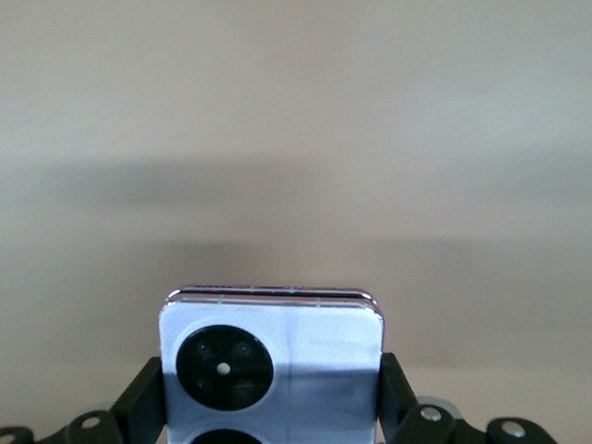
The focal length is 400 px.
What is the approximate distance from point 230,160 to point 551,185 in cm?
20.5

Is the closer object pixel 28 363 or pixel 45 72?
pixel 45 72

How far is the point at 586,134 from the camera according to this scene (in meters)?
0.241

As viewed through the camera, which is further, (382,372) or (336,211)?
(336,211)

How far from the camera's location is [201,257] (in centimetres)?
27.1

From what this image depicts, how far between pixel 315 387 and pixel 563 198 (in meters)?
0.212

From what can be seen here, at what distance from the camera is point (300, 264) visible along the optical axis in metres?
0.266

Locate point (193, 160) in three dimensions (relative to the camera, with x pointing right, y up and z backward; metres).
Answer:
(-0.067, 0.040, -0.261)

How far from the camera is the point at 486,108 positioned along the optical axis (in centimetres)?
24.3

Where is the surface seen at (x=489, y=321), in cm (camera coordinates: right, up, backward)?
(13.0, -6.7, -26.3)

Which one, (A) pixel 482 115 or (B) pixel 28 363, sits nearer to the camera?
(A) pixel 482 115

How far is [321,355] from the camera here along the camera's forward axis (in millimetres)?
128

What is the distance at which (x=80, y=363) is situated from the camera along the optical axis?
0.290m

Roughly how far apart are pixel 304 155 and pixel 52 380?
249 mm

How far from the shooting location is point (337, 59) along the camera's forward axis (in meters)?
0.245

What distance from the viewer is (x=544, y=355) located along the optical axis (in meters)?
0.264

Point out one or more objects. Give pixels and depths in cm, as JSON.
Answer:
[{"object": "pale lavender-white phone", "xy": [271, 373], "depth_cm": 12.9}]

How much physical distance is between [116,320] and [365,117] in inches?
8.72
